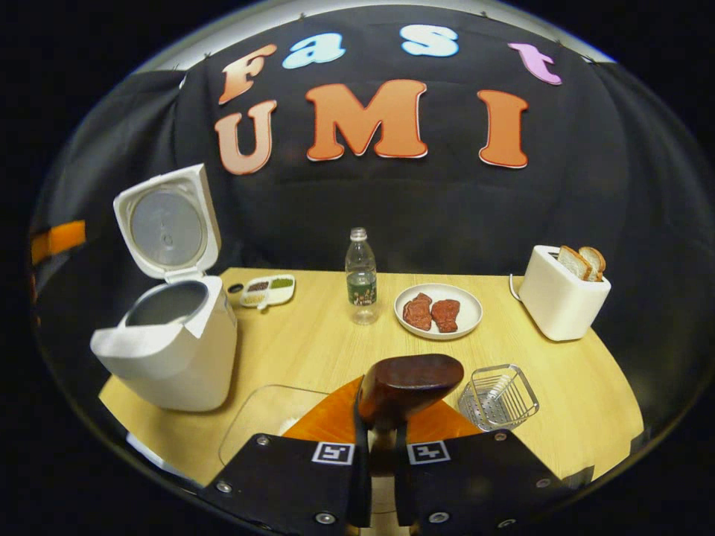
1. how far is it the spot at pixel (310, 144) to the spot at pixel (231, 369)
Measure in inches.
Around 26.7 in.
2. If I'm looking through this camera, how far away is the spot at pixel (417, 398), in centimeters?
Around 6.0 cm.
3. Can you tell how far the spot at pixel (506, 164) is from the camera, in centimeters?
Around 52.6 cm.
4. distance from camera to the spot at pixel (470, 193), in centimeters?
Around 59.9 cm.
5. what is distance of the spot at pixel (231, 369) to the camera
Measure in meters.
Around 0.341 m.
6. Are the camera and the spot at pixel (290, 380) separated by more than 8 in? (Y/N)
Y.
